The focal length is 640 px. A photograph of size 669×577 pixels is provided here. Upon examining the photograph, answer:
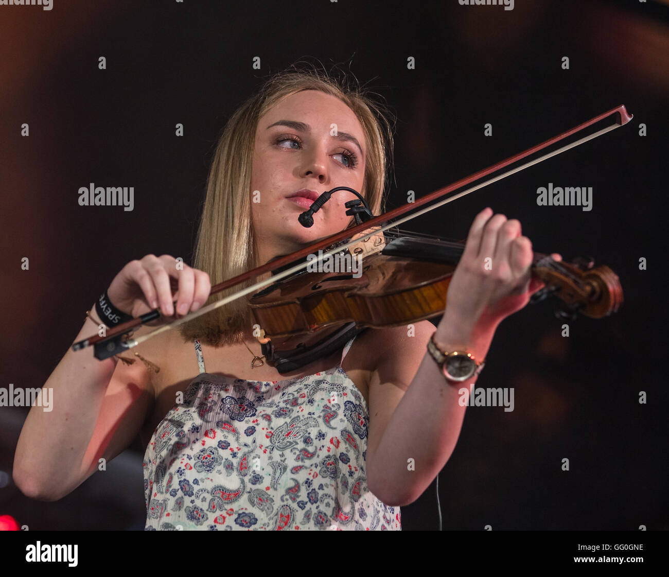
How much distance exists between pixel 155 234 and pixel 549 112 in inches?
52.0

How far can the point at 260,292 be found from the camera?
1.39m

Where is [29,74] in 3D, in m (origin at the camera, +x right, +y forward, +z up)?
(-0.98, 2.06, 0.68)

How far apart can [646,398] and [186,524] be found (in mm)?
1315

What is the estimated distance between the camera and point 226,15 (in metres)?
2.15

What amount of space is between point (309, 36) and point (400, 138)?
46cm

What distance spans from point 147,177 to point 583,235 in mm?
1394

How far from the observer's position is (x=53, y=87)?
82.0 inches

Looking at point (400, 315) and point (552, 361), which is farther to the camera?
point (552, 361)

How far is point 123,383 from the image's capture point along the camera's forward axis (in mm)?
1401

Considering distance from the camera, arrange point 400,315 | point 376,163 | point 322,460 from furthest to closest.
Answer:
1. point 376,163
2. point 322,460
3. point 400,315

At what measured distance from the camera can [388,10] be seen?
2111 mm

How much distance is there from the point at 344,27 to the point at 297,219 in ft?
3.19

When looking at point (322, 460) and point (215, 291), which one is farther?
point (322, 460)

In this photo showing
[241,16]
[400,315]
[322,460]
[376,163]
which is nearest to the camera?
[400,315]

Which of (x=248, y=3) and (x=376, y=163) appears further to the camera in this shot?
(x=248, y=3)

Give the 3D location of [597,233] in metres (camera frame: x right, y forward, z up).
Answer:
(0.77, 1.88, 0.16)

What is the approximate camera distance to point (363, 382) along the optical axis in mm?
1364

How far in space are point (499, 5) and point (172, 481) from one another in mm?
1695

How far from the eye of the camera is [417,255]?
1.10 metres

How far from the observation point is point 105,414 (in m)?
1.33

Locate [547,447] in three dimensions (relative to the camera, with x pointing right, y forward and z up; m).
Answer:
(0.62, 1.87, -0.46)

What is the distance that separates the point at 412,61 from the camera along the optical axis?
2.10 metres
